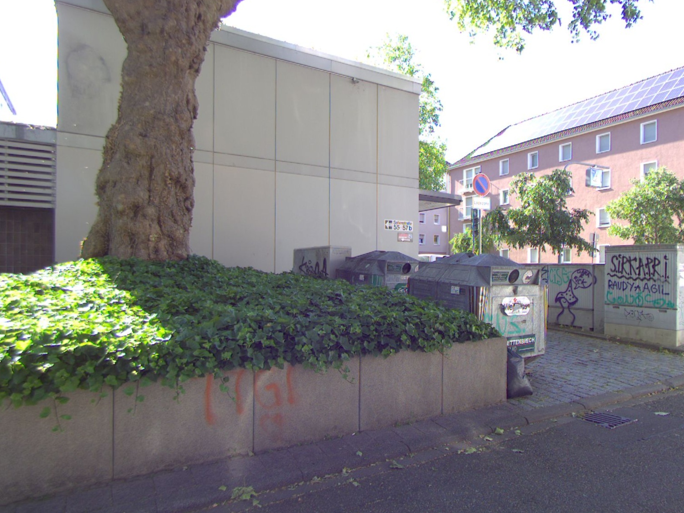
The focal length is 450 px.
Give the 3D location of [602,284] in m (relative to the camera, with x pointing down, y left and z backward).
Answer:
(0.57, -5.58, -9.30)

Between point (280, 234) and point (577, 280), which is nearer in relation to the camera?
point (577, 280)

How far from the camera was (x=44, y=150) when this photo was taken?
10.2 m

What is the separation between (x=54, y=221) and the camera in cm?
1018

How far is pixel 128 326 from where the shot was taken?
3.56 meters

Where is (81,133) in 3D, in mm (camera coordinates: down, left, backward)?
(-2634, 5818, -10493)

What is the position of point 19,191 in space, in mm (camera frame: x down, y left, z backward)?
(-1440, 7369, -10783)

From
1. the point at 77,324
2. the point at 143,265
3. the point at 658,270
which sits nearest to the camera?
the point at 77,324

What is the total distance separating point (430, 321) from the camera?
461 centimetres

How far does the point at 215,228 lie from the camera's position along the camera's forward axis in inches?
465

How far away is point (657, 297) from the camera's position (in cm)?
835

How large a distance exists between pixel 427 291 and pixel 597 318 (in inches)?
220

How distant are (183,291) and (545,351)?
5.95 meters

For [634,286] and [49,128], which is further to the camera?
[49,128]

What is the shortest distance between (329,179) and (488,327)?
9.07 metres

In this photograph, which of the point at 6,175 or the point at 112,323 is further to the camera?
the point at 6,175

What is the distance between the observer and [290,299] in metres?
4.87

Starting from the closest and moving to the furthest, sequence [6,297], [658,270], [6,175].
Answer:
1. [6,297]
2. [658,270]
3. [6,175]

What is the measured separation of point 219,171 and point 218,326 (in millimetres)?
8657

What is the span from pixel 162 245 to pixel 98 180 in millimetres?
1230

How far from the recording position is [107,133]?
666 cm

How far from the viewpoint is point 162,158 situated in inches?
262

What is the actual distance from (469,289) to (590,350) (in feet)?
11.7
